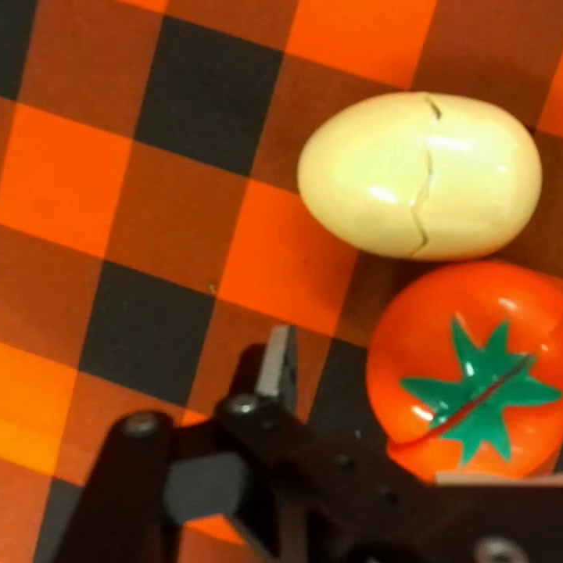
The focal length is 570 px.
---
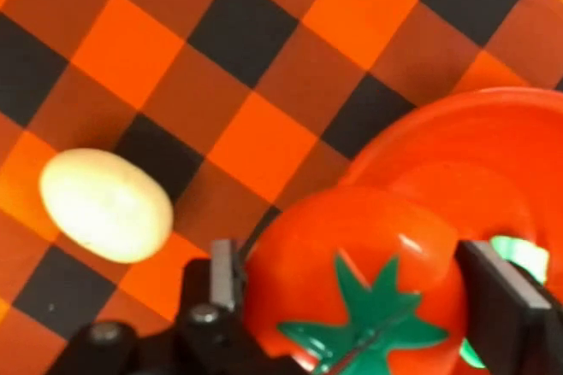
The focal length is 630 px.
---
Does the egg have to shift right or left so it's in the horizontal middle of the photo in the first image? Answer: Left.
